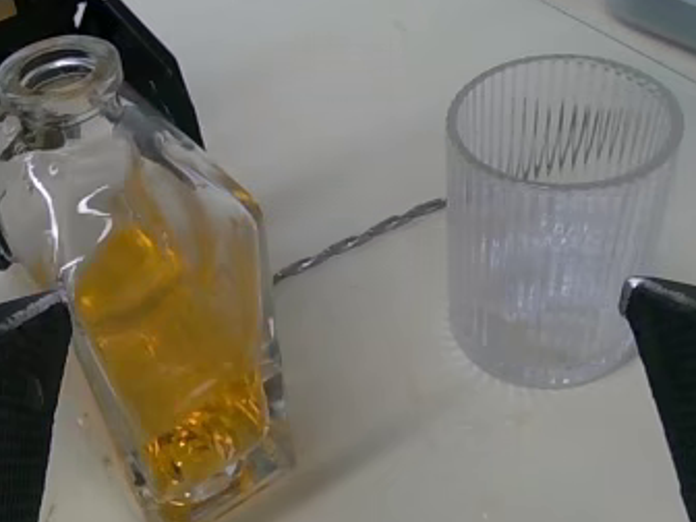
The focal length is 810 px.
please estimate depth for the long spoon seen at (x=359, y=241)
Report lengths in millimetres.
About 348 mm

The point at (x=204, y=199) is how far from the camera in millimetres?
About 190 mm

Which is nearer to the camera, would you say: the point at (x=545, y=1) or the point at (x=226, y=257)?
The point at (x=226, y=257)

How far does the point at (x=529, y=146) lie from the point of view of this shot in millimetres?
About 285 mm

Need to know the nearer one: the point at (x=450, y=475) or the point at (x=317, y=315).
The point at (x=450, y=475)

